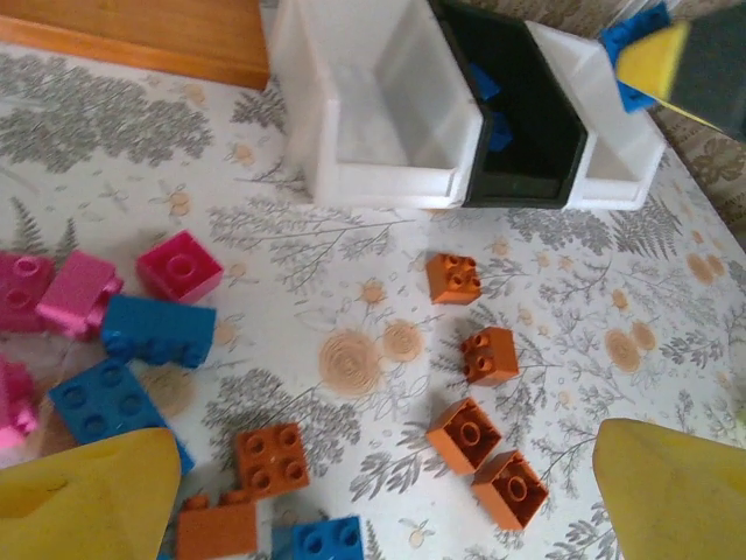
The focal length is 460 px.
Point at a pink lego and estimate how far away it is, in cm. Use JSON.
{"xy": [177, 268], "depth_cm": 23.9}
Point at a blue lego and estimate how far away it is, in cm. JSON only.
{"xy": [154, 331], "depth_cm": 21.0}
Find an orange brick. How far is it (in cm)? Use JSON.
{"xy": [464, 436], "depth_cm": 26.6}
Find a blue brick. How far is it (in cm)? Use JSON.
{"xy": [101, 403], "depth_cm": 19.8}
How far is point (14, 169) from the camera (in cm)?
24.6
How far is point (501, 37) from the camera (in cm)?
43.0
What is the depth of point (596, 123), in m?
0.496
